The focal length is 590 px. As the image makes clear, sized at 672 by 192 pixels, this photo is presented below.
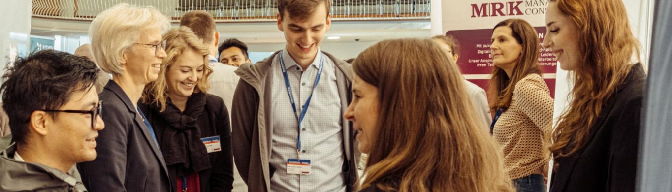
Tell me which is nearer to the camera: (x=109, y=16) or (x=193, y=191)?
(x=109, y=16)

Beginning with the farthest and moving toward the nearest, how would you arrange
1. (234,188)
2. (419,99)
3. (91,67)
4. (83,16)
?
(83,16) → (234,188) → (91,67) → (419,99)

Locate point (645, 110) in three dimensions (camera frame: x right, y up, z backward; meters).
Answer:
(0.29, -0.01, -0.55)

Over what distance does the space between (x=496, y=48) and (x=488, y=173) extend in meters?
2.08

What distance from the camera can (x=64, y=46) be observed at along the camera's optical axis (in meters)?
13.4

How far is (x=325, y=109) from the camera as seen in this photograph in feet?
8.17

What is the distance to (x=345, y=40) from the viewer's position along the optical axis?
14127mm

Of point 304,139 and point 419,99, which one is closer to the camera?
point 419,99

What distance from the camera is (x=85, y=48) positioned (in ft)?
14.5

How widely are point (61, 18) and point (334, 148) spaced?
12.0m

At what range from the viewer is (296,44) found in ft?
8.14

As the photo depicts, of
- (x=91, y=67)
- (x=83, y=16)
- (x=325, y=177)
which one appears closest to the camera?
(x=91, y=67)

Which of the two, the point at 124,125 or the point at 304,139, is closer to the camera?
the point at 124,125

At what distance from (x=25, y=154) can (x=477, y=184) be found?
1230mm

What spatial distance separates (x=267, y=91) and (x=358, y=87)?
1.27 meters

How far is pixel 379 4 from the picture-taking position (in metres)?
13.0

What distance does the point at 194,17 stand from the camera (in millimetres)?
3654

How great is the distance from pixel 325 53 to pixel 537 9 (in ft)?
6.32

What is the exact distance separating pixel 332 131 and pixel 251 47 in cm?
1141

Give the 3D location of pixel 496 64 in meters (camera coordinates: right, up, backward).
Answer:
(0.90, 0.18, -3.30)

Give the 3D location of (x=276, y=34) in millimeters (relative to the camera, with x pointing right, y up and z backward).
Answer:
(-1303, 1351, -12850)

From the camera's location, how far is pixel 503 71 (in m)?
3.33

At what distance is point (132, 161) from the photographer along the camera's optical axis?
6.56 feet
